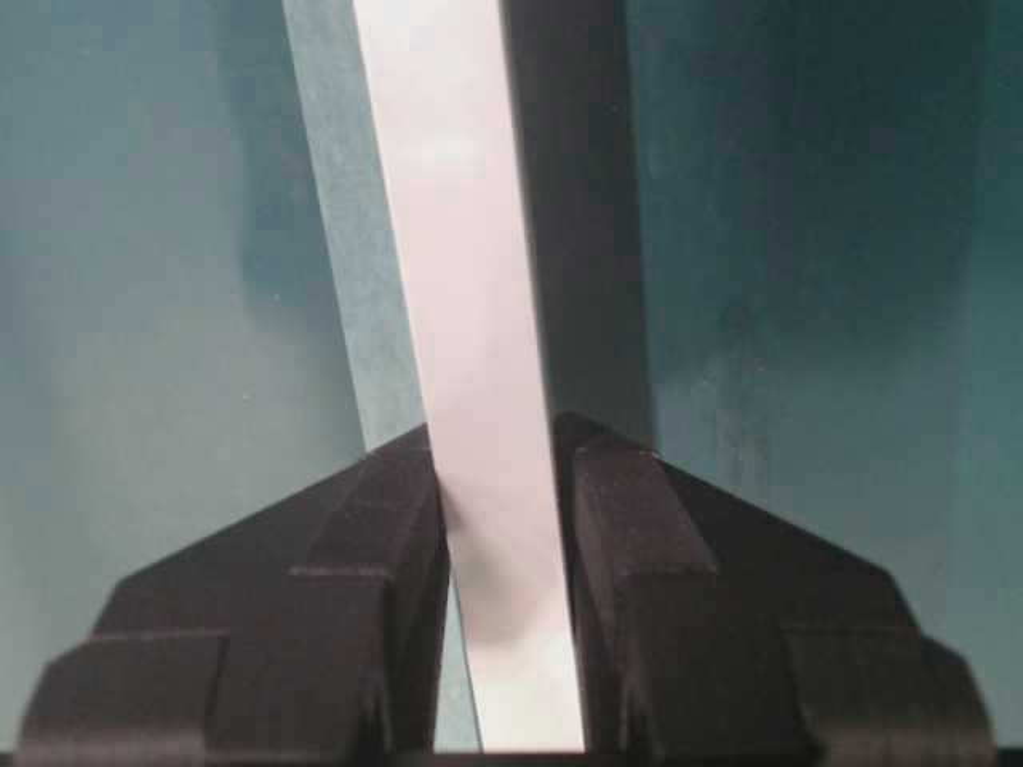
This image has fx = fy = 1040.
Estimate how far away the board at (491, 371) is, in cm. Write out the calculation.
Real size ≈ 1.4 cm
Edge pixels: (420, 383), (541, 363)
Apparent size = √((541 − 420)² + (383 − 363)²) = 123 px
Distance = focal length × real size ÷ apparent size = 1040 × 1.4 ÷ 123 = 11.8 cm
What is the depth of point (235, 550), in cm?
9.2
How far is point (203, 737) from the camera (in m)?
0.07
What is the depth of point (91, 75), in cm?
13.2
